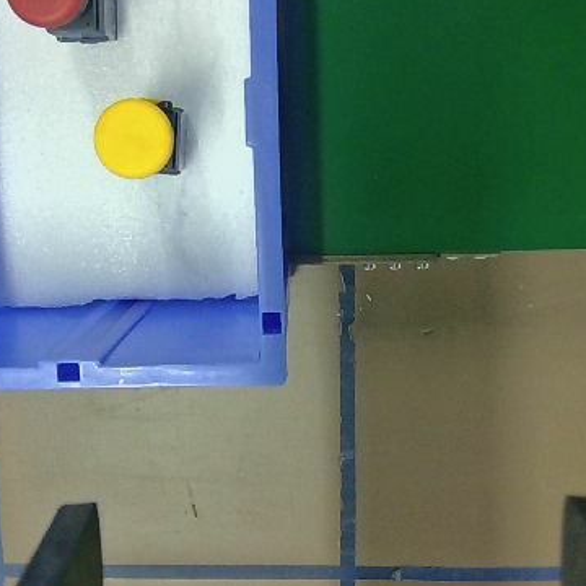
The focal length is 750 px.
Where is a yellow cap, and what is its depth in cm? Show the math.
Position in the image: (134, 129)
Edges: (135, 98), (135, 178)
Size in the image = 178 - 98 = 80 px
Physical size: about 3.8 cm
Depth = focal length * physical size / size in the image = 750 * 3.8 / 80 = 35.6 cm
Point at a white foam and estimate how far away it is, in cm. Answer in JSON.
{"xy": [83, 235], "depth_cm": 44.7}
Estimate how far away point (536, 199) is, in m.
0.391
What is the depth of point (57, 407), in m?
0.499
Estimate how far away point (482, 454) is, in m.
0.489
